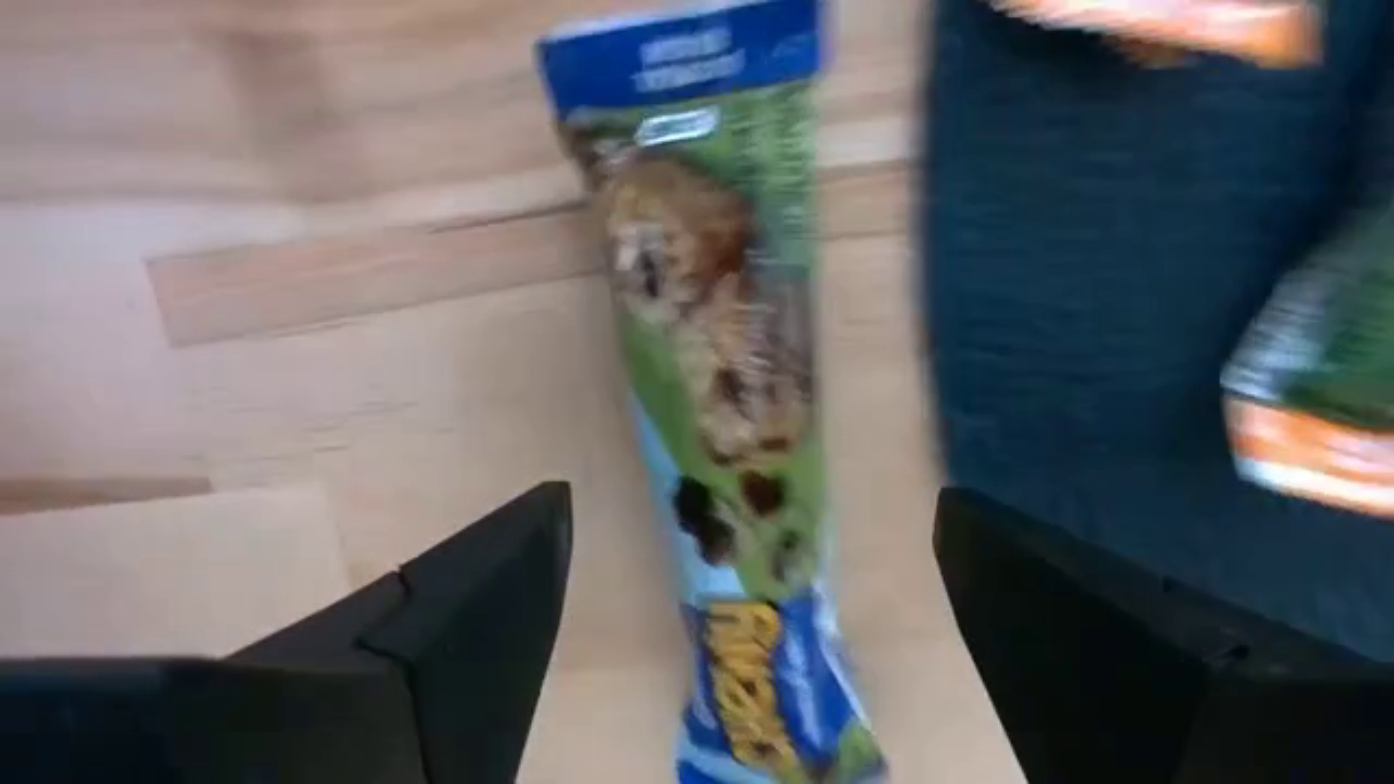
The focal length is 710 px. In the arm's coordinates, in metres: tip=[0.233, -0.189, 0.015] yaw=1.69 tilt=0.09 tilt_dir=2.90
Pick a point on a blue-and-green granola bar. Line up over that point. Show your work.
Blue-and-green granola bar: at (715, 414)
Where the gripper would land: (760, 493)
Error right in the image ≈ -0.007 m
Error up in the image ≈ 0.015 m
Image right, in the arm's axes = (cos(yaw), sin(yaw)) = (cos(1.69), sin(1.69)) = (-0.119, 0.993)
Image up, in the arm's axes = (-sin(yaw), cos(yaw)) = (-0.993, -0.119)
Move = error right × image right + error up × image up = -0.007 × (-0.119, 0.993) + 0.015 × (-0.993, -0.119) = (-0.014, -0.009) m
New position = tip + move = (0.233, -0.189) + (-0.014, -0.009) = (0.219, -0.198) m
Length of the move = √((-0.014)² + (-0.009)²) = 0.017 m
Already lined up (within 0.02 m)? 0.017 < 0.02, so yes
